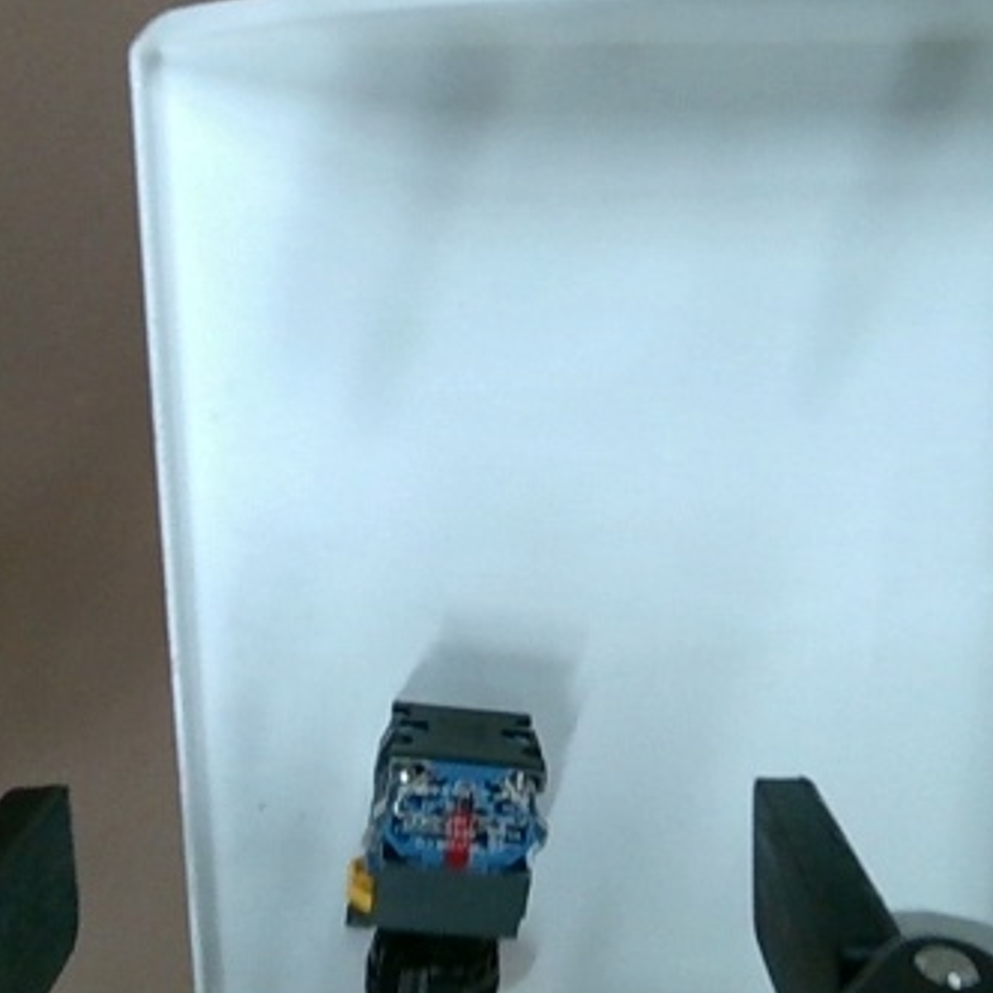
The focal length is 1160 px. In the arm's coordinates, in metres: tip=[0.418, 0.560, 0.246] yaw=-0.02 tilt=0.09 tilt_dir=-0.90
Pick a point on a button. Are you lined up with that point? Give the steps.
Button: at (459, 859)
Spot straight below the gripper: (411, 565)
Error right in the image: about 0.008 m
Error up in the image: about -0.053 m
Image right, in the arm's axes = (cos(yaw), sin(yaw)) = (cos(-0.02), sin(-0.02)) = (1.000, -0.020)
Image up, in the arm's axes = (-sin(yaw), cos(yaw)) = (0.020, 1.000)
Move = error right * image right + error up * image up = 0.008 * (1.000, -0.020) + (-0.053) * (0.020, 1.000) = (0.007, -0.053) m
Goal = tip + move = (0.418, 0.560) + (0.007, -0.053) = (0.425, 0.507) m
Length of the move = sqrt(0.007^2 + (-0.053)^2) = 0.053 m
Lined up (within 0.02 m)? 0.053 >= 0.02, so no
